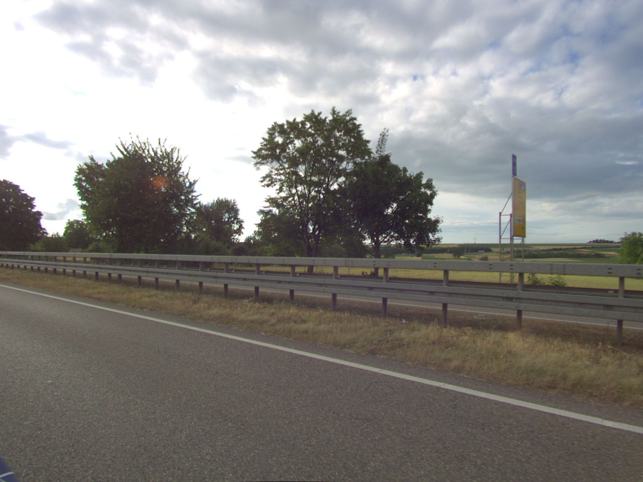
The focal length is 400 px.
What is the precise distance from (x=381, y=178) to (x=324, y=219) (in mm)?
4536

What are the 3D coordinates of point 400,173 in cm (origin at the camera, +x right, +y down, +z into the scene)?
(462, -386, 2393)

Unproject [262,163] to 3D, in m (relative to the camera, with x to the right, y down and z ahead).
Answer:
(-3.99, -5.08, 26.76)

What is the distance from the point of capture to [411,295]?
794cm

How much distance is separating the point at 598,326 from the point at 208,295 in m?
9.49

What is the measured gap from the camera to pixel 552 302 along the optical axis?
663 centimetres

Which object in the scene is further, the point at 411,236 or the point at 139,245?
the point at 139,245

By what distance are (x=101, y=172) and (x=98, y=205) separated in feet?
13.7

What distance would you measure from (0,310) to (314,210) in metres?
19.1

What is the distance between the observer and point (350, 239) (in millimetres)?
24088

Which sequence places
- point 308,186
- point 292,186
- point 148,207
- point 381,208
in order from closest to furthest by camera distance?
point 381,208, point 308,186, point 292,186, point 148,207

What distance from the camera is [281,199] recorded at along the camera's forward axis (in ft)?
87.3

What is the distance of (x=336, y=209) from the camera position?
2345cm

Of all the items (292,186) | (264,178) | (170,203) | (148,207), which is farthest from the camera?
(170,203)

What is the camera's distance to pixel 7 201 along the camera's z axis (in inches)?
2611

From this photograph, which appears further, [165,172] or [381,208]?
[165,172]

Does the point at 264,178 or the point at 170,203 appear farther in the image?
the point at 170,203

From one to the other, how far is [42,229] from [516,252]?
8173 cm

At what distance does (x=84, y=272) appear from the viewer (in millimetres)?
18494

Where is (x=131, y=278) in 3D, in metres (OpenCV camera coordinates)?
(-8.61, 1.66, 17.58)

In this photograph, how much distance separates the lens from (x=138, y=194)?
1437 inches

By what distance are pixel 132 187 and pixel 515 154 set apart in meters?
29.1

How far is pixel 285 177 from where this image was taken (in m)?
26.4
